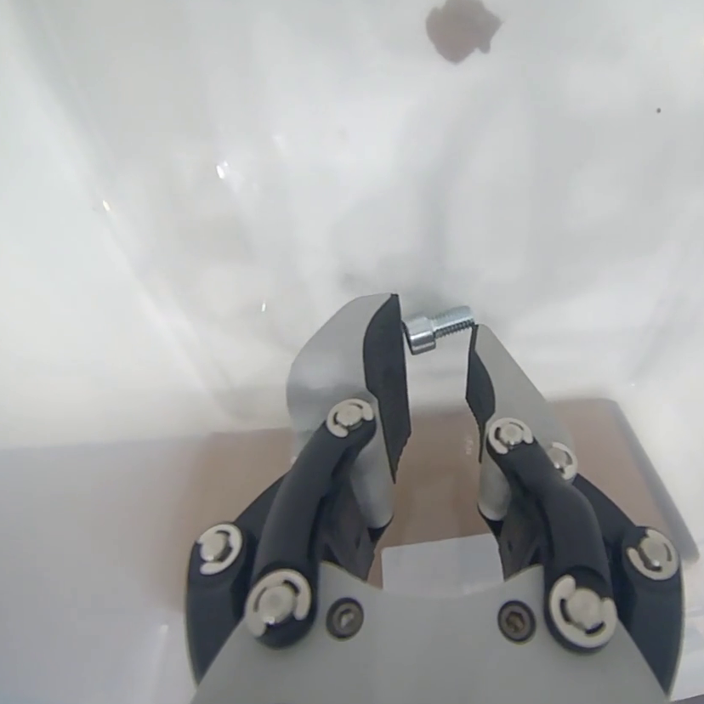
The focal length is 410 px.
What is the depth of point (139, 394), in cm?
13.5
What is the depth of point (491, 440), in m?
0.089
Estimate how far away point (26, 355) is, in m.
0.119
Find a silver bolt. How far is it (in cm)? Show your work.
Position in the image: (422, 331)
Opposite edges: (406, 338), (473, 315)
Span in pixels = sqrt((473 - 406)**2 + (338 - 315)**2) = 71 px
Real span ~ 2.3 cm
Distance = focal length * real span / span in pixels = 410 * 2.3 / 71 = 13.3 cm
